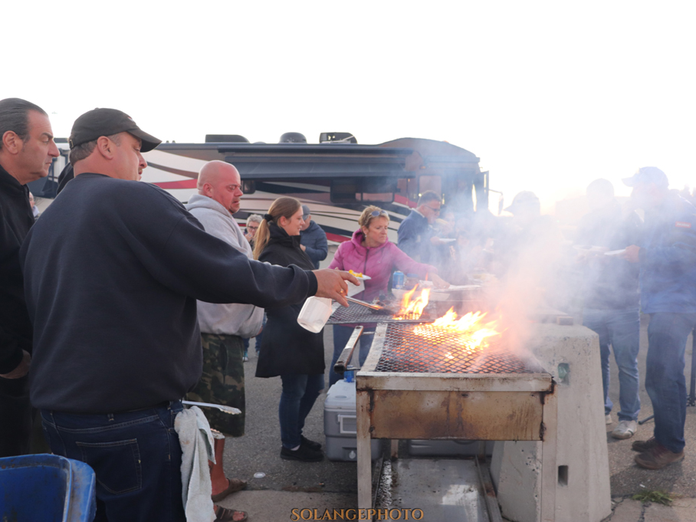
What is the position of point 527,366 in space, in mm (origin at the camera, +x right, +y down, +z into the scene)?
(875, 510, 2271)

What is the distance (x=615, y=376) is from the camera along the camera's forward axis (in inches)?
221

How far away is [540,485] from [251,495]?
6.48 feet

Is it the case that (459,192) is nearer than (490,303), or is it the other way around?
(490,303)

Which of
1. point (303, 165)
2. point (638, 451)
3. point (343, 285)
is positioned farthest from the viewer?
point (303, 165)

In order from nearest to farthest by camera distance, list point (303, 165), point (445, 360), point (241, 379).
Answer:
point (445, 360) → point (241, 379) → point (303, 165)

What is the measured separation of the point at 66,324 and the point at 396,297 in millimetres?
3116

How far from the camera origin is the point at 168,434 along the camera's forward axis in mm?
1689

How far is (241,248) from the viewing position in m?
3.11

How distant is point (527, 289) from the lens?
12.2 feet

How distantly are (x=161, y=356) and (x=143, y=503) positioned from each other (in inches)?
20.7

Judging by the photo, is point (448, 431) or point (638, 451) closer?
point (448, 431)

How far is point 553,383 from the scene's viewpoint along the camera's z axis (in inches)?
80.6

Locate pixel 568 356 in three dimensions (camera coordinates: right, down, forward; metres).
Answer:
(1.32, 0.57, 2.79)

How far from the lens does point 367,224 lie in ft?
15.0

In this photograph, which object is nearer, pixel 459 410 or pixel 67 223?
pixel 67 223

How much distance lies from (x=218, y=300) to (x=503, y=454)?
7.28 ft

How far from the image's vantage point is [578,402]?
9.11ft

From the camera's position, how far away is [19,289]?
2132mm

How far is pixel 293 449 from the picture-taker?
12.6 ft

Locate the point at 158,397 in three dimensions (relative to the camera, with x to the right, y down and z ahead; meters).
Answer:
(-0.66, 0.47, 1.64)

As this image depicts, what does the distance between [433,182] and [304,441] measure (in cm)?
572

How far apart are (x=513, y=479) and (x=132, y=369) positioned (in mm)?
2397
